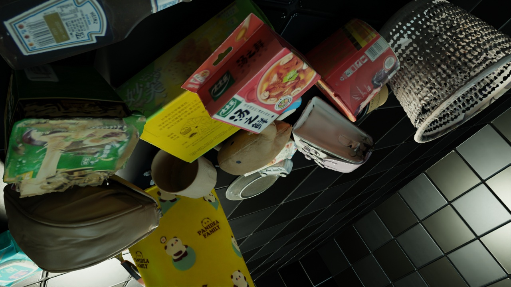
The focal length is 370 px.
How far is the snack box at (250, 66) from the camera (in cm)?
42.4
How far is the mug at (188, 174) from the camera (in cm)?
64.0
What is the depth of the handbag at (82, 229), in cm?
46.5
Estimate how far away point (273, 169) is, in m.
0.832
